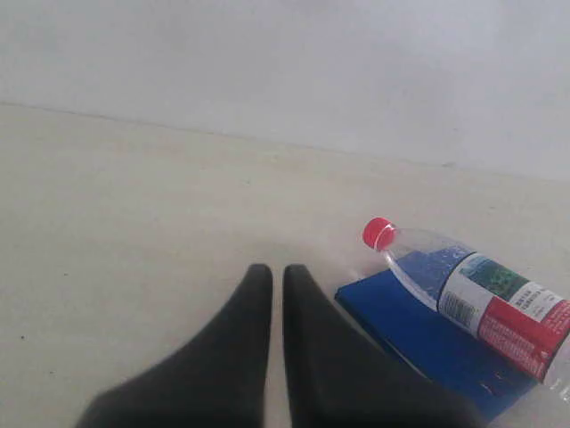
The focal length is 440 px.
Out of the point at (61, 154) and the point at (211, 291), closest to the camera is the point at (211, 291).
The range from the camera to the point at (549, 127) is 69.6 cm.
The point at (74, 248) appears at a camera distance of 40.1 cm.
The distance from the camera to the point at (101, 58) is 60.8 cm.
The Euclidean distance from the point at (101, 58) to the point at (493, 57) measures 55.1 cm.
